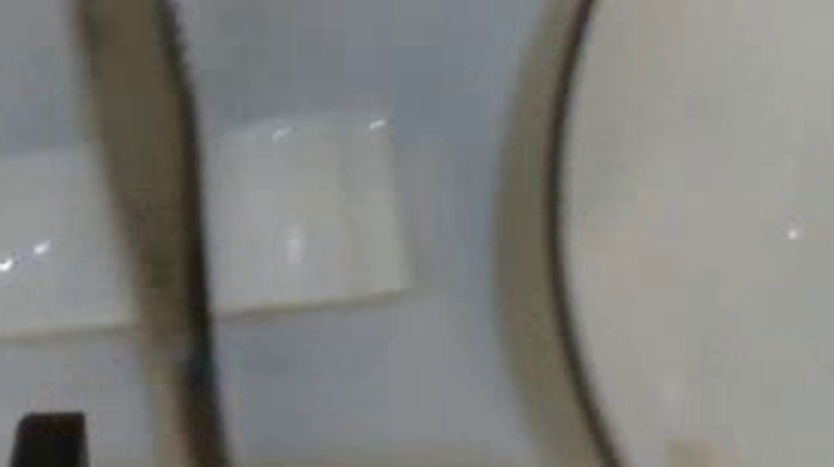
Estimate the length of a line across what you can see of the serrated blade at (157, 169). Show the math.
Physical size ≈ 1.6 cm
Opposite edges: (108, 178), (198, 162)
Size in pixels = sqrt((198 - 108)^2 + (178 - 162)^2) = 91 px
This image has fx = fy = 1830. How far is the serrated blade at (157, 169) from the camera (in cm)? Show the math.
Depth = focal length * physical size / size in pixels = 1830 * 1.6 / 91 = 32.2 cm
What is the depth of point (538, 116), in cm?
29.9
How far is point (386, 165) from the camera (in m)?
0.289
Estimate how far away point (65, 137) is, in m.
0.317
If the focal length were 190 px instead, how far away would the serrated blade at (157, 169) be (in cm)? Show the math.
Depth = focal length * physical size / size in pixels = 190 * 1.6 / 91 = 3.3 cm
